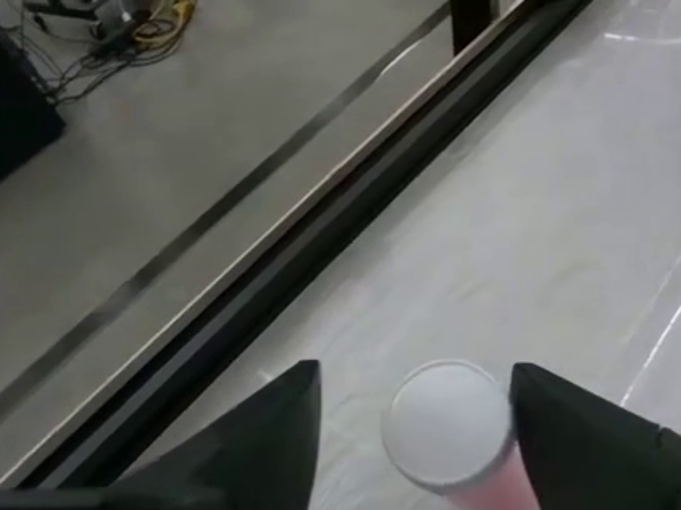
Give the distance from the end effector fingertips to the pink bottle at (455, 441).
Something like 1.4 centimeters.
